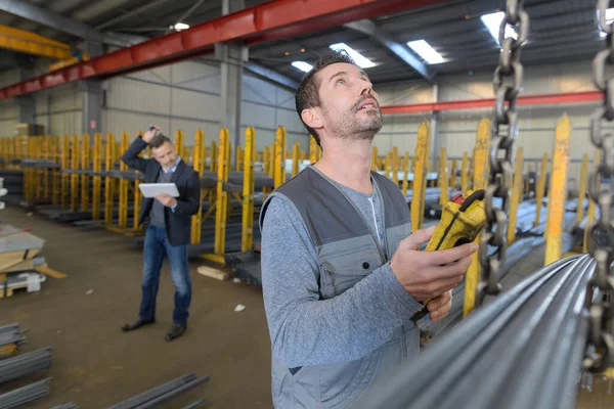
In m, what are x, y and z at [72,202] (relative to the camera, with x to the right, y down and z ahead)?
(-6.15, -0.04, 9.89)

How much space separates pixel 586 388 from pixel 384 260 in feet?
9.02

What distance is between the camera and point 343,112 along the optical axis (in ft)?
4.32

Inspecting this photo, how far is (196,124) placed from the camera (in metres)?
19.1

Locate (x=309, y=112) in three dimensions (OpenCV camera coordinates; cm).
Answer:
(1, -34, 142)

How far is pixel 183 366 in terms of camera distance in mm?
3168

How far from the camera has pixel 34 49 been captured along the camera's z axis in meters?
13.7

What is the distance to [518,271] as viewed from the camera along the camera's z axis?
4.36 m

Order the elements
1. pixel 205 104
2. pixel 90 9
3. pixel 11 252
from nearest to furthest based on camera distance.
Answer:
pixel 11 252 → pixel 90 9 → pixel 205 104

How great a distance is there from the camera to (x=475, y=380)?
61cm

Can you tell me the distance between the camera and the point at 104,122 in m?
15.5

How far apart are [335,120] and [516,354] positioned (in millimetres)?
905

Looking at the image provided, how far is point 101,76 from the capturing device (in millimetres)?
13586

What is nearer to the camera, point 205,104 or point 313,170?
point 313,170

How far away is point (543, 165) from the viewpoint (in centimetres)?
856

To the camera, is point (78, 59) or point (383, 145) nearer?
point (78, 59)

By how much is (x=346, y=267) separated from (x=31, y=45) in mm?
17013

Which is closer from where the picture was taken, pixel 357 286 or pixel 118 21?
pixel 357 286

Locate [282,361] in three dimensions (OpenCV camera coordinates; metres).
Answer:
(-0.07, 0.44, 1.05)

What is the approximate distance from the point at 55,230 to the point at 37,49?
9393 millimetres

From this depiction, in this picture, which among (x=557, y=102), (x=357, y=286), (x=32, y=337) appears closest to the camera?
(x=357, y=286)

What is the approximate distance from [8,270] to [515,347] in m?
5.70

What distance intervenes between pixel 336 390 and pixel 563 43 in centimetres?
1745
